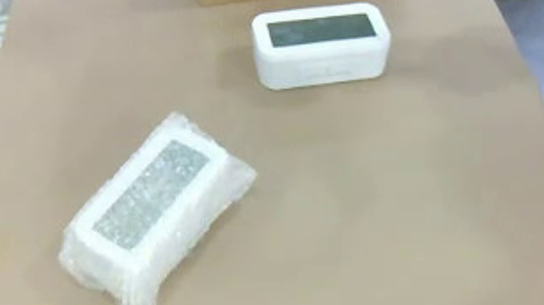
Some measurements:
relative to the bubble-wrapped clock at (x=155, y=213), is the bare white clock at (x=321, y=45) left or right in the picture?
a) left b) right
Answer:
b
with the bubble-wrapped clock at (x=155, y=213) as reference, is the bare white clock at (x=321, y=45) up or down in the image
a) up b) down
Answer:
a
